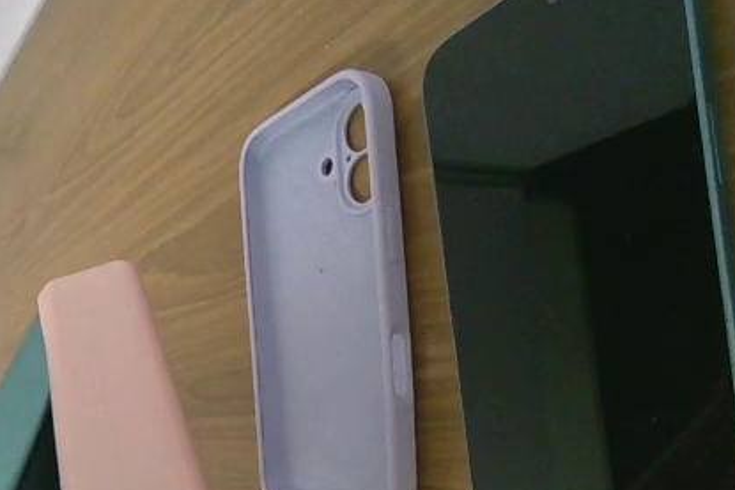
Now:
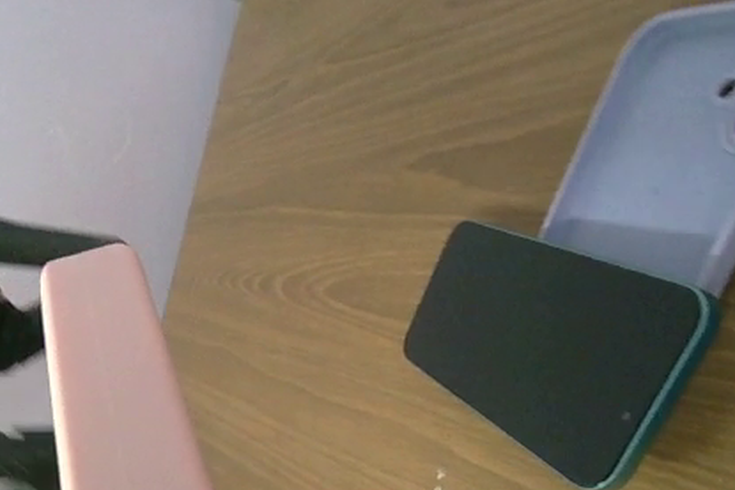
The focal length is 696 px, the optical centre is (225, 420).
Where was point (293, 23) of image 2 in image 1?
[16, 163]
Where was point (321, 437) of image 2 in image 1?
out of view
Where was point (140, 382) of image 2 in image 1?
moved
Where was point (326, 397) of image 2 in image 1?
out of view
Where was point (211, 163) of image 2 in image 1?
out of view
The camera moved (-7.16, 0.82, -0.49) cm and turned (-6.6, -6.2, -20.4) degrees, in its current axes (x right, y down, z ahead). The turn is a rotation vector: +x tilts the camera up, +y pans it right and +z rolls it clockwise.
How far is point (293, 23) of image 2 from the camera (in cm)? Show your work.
Same point in image 1: (16, 163)
Lens distortion: small
Without the rotation = (16, 163) rotated by (6.6, 6.2, 20.4) degrees = (205, 28)
Parallax in x = 205 − 293 = -88 px
Pixels from centre = 205 − 225 = -20 px
Depth = (focal length × move right − pixels from centre × move ahead) / parallax = (696 × (-7.16) − (-20) × (-0.49)) / (-88) = (-4983.36 − 9.8) / (-88) = -4993.16 / (-88) = 56.7 cm
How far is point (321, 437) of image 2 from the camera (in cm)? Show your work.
Same point in image 1: out of view, so can't triangulate
Depth ≈ 41.4 cm
